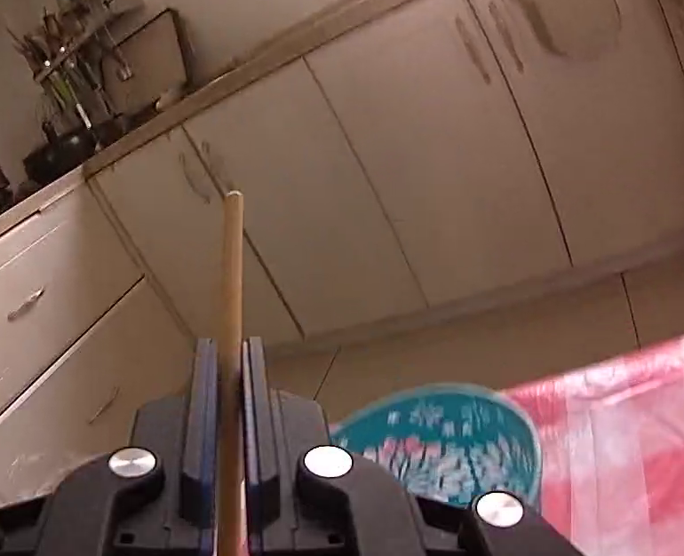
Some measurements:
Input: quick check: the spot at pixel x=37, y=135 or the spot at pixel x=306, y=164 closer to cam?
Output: the spot at pixel x=306, y=164
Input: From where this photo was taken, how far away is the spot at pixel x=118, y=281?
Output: around 1.44 metres
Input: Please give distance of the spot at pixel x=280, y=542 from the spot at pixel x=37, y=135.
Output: around 2.18 metres
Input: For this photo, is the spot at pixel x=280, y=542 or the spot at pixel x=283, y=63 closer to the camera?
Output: the spot at pixel x=280, y=542
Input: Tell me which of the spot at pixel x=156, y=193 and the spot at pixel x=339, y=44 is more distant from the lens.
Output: the spot at pixel x=156, y=193
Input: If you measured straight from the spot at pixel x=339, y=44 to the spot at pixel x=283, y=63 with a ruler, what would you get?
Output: around 0.13 metres
